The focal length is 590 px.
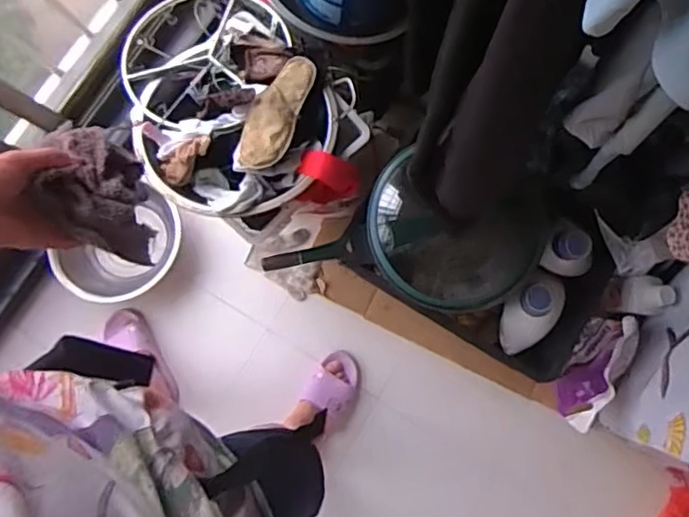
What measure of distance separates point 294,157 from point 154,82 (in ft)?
0.939

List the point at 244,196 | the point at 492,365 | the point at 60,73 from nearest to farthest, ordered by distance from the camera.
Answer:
the point at 244,196, the point at 492,365, the point at 60,73

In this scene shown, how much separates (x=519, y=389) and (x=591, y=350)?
23.7 cm

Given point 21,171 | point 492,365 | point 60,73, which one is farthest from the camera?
point 60,73

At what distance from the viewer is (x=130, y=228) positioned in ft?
1.944

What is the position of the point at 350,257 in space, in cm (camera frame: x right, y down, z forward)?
(1.4, -0.5, 112.1)

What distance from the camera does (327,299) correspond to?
54.27 inches

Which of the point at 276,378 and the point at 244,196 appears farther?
the point at 276,378

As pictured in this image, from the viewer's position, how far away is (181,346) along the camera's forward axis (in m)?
1.376

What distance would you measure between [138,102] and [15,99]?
303mm

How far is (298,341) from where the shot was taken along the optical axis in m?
1.365

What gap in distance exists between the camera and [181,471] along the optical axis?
0.416 meters

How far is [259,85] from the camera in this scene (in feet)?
3.363

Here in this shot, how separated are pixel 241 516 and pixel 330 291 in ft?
2.941

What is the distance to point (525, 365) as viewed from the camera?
1119 millimetres

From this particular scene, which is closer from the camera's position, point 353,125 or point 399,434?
point 353,125

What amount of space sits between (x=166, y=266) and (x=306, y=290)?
323 millimetres

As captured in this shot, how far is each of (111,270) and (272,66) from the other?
634mm

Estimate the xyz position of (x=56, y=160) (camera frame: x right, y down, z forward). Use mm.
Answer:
(-258, -91, 560)

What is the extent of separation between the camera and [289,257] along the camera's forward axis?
1.118 m

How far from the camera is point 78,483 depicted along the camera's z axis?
0.303 m

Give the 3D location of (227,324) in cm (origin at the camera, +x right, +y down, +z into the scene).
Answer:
(-25.7, 14.4, 138.7)
